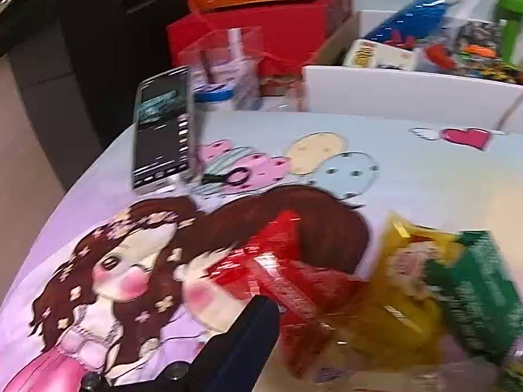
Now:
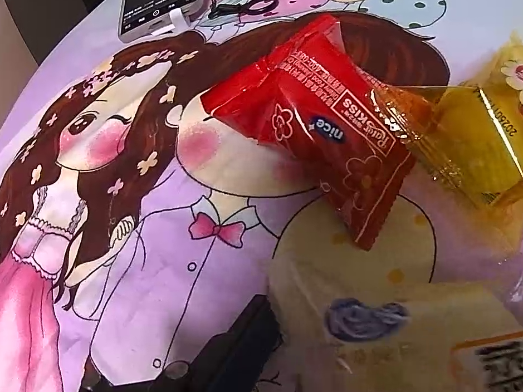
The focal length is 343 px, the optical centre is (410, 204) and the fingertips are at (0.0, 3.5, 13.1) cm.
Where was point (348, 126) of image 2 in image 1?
[287, 305]
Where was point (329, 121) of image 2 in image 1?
[277, 299]
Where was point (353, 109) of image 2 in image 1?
[291, 294]
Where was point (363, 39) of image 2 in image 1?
[310, 214]
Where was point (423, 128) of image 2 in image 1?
[335, 310]
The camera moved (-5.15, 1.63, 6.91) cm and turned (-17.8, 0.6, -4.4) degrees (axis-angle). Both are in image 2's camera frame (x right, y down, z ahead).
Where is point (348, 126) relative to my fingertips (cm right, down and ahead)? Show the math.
Match in image 1: (287, 305)
Lens distortion: too large to triangulate
Estimated depth ≈ 11.5 cm
Right of the camera = (x - centre x) * depth / focal length = (348 - 410) * 11.5 / 343 = -2.1 cm
Down from the camera = (y - centre y) * depth / focal length = (126 - 204) * 11.5 / 343 = -2.6 cm
From the fingertips = (right, down, depth) - fingertips = (-2.1, -2.6, 11.5) - (0.0, 3.5, 13.1) = (-2.1, -6.1, -1.6) cm
Between the fingers? no
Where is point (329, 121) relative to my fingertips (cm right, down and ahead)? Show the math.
Match in image 1: (277, 299)
Lens distortion: too large to triangulate
Estimated depth ≈ 11.2 cm
Right of the camera = (x - centre x) * depth / focal length = (329 - 410) * 11.2 / 343 = -2.6 cm
Down from the camera = (y - centre y) * depth / focal length = (121 - 204) * 11.2 / 343 = -2.7 cm
From the fingertips = (right, down, depth) - fingertips = (-2.6, -2.7, 11.2) - (0.0, 3.5, 13.1) = (-2.6, -6.2, -1.9) cm
Between the fingers? no
